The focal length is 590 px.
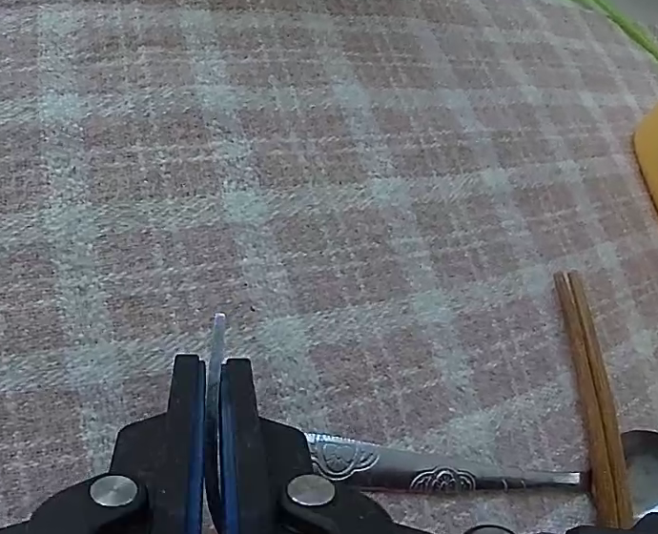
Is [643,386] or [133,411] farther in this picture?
[643,386]

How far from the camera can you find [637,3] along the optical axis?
0.391 m

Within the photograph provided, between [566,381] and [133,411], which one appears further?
[566,381]

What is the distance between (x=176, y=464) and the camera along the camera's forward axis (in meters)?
0.086

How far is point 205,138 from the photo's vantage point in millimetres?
168

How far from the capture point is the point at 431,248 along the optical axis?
18.4 cm

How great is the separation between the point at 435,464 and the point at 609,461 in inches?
2.65

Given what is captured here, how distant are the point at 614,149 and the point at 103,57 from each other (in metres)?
0.231

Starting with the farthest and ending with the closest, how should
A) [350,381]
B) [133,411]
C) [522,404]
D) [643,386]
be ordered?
1. [643,386]
2. [522,404]
3. [350,381]
4. [133,411]

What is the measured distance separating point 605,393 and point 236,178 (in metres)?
0.140

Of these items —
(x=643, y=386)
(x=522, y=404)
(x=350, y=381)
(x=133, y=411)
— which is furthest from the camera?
(x=643, y=386)

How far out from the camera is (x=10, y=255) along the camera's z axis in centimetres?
13.0

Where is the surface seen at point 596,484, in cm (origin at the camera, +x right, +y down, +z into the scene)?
(9.0, 7.1, 17.0)

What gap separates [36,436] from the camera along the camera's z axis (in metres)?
0.116

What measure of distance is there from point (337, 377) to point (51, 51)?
13.0cm

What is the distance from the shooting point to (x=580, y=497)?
169 millimetres

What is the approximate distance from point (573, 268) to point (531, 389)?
56 millimetres

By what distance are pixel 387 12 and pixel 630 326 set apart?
16.0cm

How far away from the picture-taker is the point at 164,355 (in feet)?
0.448

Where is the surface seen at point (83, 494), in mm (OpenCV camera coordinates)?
(-33, 33, 74)

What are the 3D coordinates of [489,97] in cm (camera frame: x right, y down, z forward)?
(6.9, -6.8, 23.2)

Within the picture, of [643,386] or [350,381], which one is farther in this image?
[643,386]

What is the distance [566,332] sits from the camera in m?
0.194
